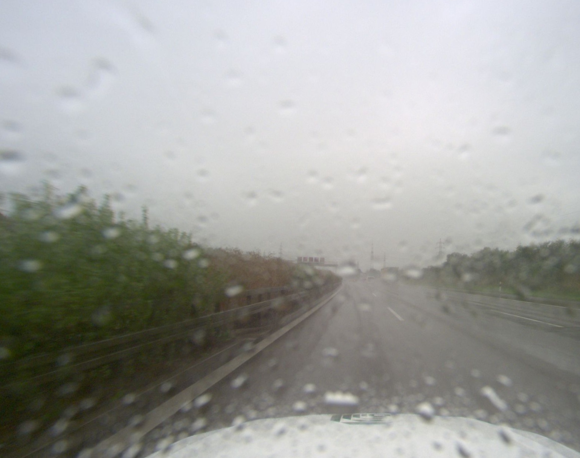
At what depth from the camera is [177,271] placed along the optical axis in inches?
254

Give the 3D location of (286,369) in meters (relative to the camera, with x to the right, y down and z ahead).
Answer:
(-0.02, 2.36, 6.04)

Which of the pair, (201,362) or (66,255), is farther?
(201,362)

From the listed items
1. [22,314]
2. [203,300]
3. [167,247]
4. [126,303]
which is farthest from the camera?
[203,300]

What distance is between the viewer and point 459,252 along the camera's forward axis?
64.0 meters

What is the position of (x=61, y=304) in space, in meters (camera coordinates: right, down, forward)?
(-2.10, 0.74, 3.85)

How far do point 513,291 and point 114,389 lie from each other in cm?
3339

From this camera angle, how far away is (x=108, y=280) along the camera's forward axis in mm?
4688

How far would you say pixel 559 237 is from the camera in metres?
34.1

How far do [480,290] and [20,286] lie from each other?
41213 mm

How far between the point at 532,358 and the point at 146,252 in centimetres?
678

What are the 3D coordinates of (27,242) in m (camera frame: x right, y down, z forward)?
(-2.41, 0.16, 3.97)

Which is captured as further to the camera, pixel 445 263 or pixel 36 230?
pixel 445 263

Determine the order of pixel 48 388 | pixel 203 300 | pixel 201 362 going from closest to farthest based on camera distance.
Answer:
pixel 48 388 → pixel 201 362 → pixel 203 300

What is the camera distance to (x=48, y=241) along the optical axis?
162 inches

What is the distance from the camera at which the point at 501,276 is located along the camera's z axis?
40519mm

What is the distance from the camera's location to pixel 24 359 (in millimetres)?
3752

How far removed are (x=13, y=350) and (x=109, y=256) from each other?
139 cm

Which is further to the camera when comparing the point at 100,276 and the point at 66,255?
the point at 100,276

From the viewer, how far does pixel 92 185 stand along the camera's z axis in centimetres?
495

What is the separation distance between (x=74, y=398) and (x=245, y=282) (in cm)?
749

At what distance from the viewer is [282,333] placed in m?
9.95

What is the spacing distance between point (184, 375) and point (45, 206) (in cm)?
289
